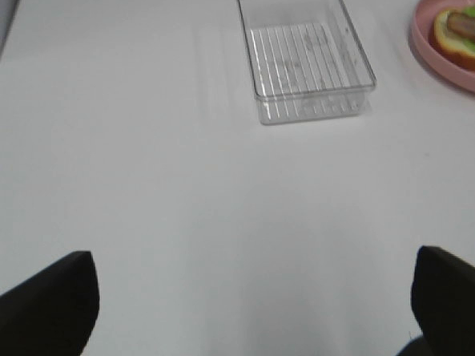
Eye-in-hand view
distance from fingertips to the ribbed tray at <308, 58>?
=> ~0.442 meters
